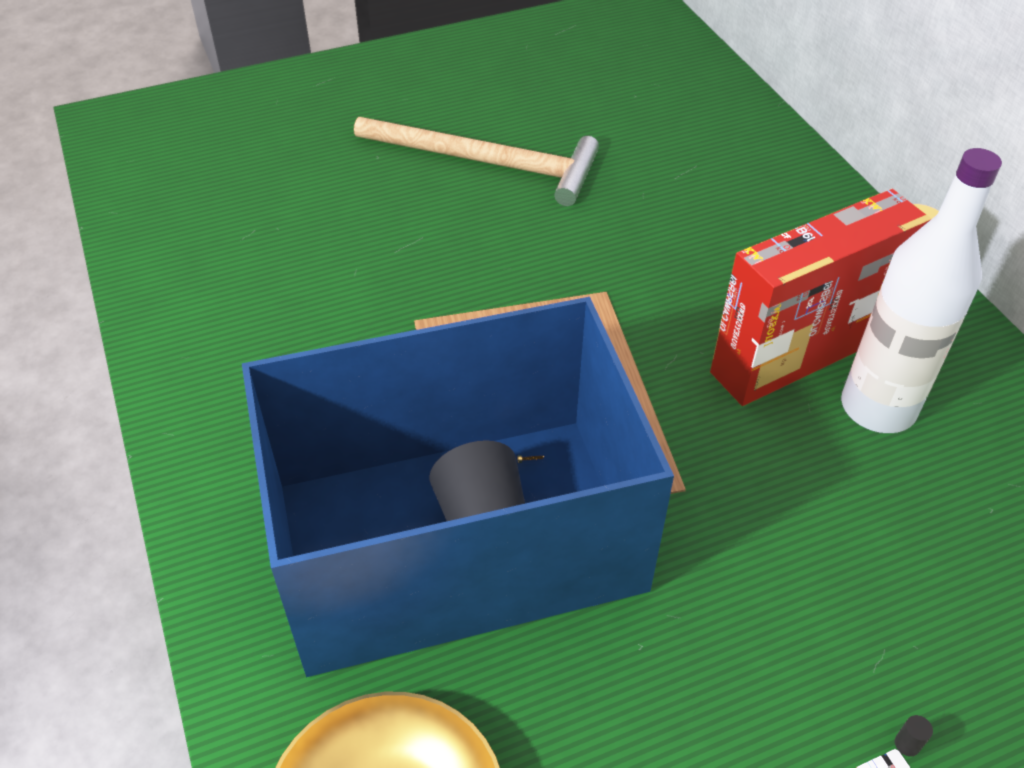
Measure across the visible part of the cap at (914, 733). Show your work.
Actual span ≈ 3.3 cm
Edge pixels: (901, 752), (925, 718)
Apparent span = √((925 − 901)² + (752 − 718)²) = 42 px
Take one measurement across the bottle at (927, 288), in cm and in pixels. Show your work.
Actual span ≈ 7.4 cm
Edge pixels: (888, 270), (968, 307)
Apparent span = √((968 − 888)² + (307 − 270)²) = 88 px
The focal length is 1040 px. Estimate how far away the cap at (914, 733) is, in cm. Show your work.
Depth = focal length × actual span / apparent span = 1040 × 3.3 / 42 = 81.7 cm
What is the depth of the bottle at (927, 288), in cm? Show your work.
Depth = focal length × actual span / apparent span = 1040 × 7.4 / 88 = 87.5 cm
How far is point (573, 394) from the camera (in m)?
0.989
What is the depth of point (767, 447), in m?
1.013
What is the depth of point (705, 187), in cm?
128.0
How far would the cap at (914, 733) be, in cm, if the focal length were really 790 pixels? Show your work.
Depth = focal length × actual span / apparent span = 790 × 3.3 / 42 = 62.1 cm
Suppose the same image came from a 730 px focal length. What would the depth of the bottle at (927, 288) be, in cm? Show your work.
Depth = focal length × actual span / apparent span = 730 × 7.4 / 88 = 61.4 cm
